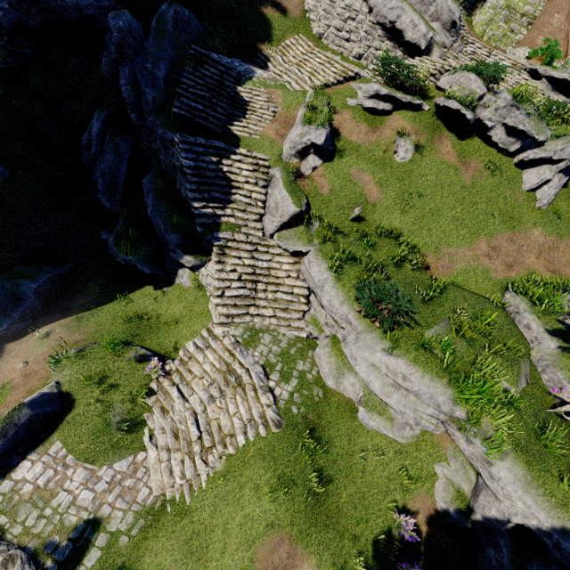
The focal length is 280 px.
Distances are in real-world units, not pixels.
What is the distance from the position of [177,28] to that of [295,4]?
26.7 feet

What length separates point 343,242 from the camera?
39.1 ft

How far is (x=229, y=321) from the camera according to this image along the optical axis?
10469mm

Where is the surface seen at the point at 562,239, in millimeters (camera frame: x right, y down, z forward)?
(13141, -2173, 13500)

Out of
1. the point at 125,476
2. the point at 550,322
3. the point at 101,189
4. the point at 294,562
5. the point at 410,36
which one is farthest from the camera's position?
the point at 410,36

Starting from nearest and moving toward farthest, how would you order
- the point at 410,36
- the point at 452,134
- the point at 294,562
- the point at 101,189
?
1. the point at 294,562
2. the point at 101,189
3. the point at 452,134
4. the point at 410,36

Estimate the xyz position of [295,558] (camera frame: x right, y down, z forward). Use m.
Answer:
(0.25, 6.64, 6.91)

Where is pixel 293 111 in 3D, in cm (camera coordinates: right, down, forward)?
(41, -844, 1389)

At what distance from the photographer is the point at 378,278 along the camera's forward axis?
10891mm

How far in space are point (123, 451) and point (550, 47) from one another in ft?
98.7

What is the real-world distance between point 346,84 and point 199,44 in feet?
25.6

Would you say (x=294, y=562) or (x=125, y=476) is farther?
(x=125, y=476)

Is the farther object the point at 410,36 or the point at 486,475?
the point at 410,36

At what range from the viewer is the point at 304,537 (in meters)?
7.07

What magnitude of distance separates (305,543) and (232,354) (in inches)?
211

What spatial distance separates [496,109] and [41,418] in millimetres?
20974

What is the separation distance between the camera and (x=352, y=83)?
14.5 meters

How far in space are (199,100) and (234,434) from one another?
13758 mm

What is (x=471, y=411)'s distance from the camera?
7.30m

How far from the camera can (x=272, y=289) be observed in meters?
11.4

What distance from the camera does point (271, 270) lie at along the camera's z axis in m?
11.8

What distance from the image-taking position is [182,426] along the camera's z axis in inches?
347
